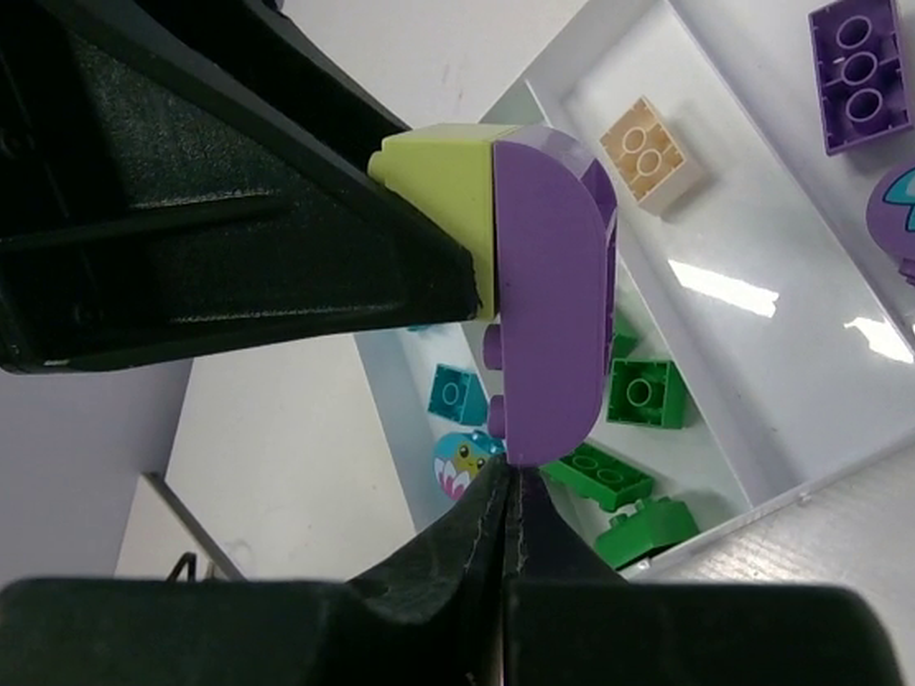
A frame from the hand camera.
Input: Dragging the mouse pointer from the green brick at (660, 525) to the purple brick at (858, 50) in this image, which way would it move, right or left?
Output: right
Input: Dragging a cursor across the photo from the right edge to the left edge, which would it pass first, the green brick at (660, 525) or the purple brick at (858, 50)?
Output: the purple brick
